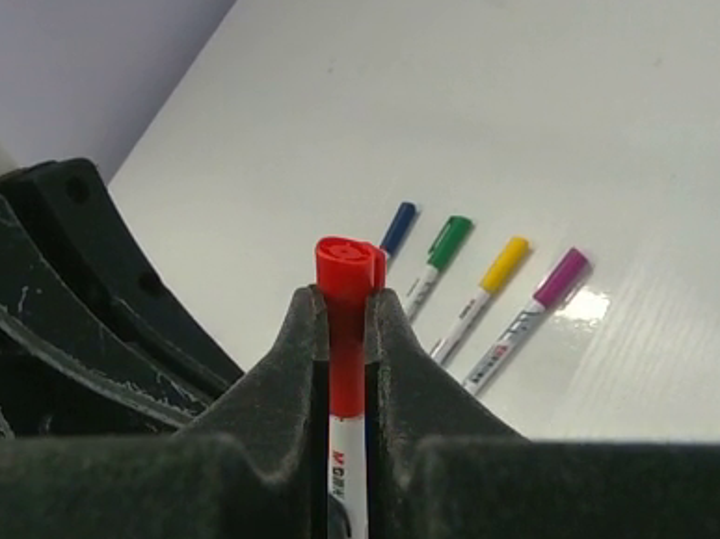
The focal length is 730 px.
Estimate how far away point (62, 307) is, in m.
0.177
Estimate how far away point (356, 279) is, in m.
0.139
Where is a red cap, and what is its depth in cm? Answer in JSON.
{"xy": [352, 266], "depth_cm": 13.9}
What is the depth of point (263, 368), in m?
0.100
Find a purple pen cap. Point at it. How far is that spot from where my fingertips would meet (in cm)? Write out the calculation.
Where the fingertips would meet: pixel (349, 303), depth ≈ 15.0 cm
Purple pen cap: pixel (559, 281), depth ≈ 44.7 cm
Forward = object depth − fingertip depth = 44.7 − 15.0 = 29.7 cm
Right of the fingertips ≈ 12.6 cm
Down from the fingertips ≈ 1.9 cm
Straight-line distance = √(forward² + right² + down²) = √(29.7² + 12.6² + 1.9²) = 32.3 cm
